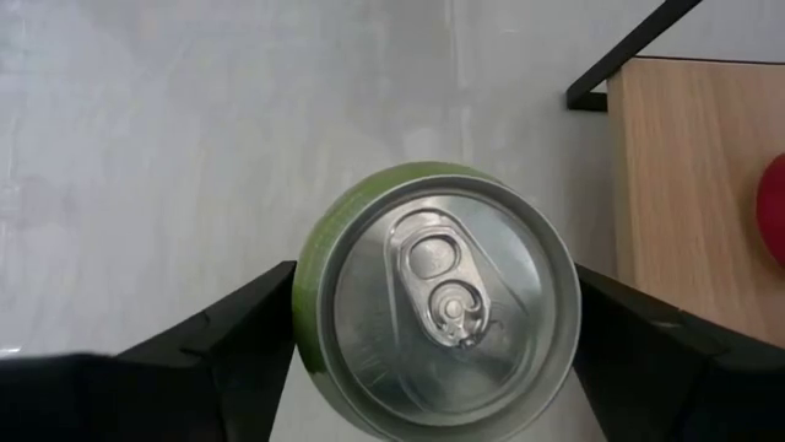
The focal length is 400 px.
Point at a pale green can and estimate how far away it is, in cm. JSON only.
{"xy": [436, 301], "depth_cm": 8.5}
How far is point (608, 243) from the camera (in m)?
0.217
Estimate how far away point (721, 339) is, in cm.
6.3
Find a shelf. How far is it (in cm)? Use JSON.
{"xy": [699, 197], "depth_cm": 17.3}
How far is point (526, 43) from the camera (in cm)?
22.8
